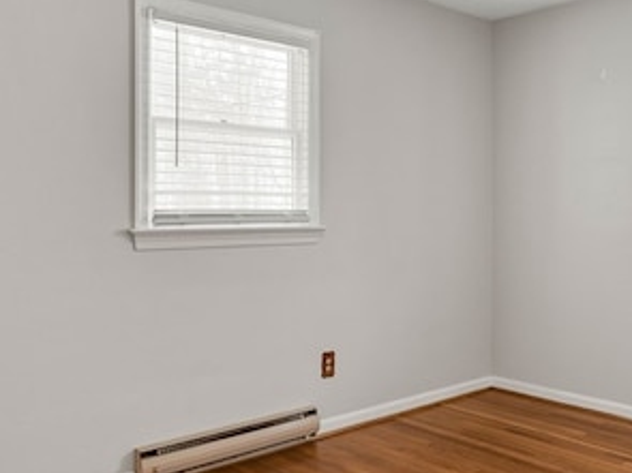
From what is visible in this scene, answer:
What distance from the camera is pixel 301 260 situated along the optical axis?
12.5 ft

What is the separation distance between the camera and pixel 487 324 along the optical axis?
483cm

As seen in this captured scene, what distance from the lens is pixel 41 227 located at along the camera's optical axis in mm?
3000

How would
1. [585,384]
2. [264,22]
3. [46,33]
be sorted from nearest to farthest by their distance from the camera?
[46,33] → [264,22] → [585,384]

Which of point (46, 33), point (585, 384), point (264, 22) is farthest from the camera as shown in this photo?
point (585, 384)

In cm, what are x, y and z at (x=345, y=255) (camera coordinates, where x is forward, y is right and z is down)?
(400, 18, 11)

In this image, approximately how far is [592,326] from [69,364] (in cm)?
292

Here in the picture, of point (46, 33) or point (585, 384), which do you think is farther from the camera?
point (585, 384)

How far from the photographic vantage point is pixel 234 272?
3.55 meters

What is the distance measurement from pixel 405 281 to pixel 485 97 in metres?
1.44

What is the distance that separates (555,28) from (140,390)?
323cm

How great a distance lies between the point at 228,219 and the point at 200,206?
159mm

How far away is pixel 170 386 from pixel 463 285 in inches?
84.0

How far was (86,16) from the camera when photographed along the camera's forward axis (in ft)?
10.1

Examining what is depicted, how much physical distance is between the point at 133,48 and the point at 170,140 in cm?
43

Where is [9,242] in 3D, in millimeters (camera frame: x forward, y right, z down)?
(2930, -1171, 21)

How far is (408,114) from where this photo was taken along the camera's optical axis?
168 inches

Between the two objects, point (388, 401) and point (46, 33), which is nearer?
point (46, 33)

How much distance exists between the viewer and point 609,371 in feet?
13.4

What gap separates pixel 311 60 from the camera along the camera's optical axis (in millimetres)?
3791

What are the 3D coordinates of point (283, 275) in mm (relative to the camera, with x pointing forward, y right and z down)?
(3734, -151, 199)

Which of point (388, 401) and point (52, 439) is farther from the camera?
point (388, 401)

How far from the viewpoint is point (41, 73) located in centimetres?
299
